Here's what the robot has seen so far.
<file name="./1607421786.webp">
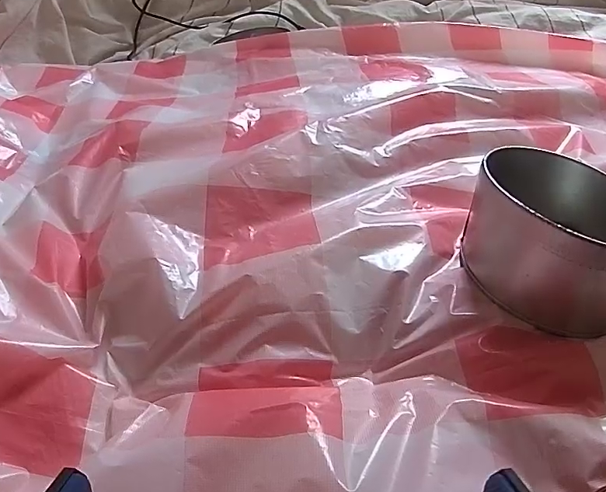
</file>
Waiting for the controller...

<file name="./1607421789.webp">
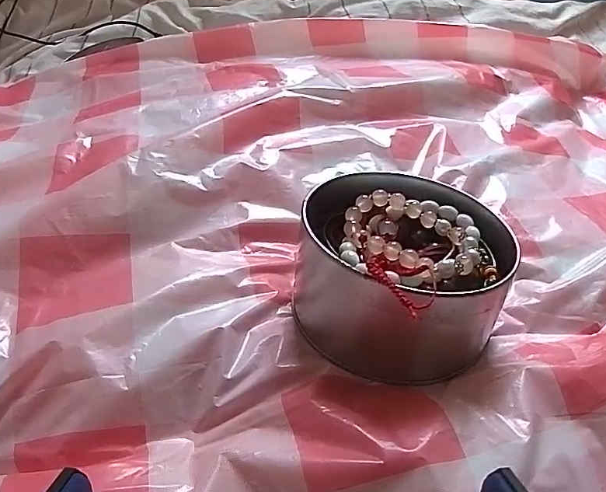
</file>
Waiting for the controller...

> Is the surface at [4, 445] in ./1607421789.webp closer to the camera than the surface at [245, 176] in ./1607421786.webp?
Yes.
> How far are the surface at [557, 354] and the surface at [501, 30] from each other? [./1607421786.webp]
Approximately 42.0 centimetres.
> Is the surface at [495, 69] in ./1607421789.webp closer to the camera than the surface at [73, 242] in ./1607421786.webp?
No.
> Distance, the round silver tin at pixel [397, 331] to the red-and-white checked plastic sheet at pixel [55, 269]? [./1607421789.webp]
Approximately 16.0 centimetres.
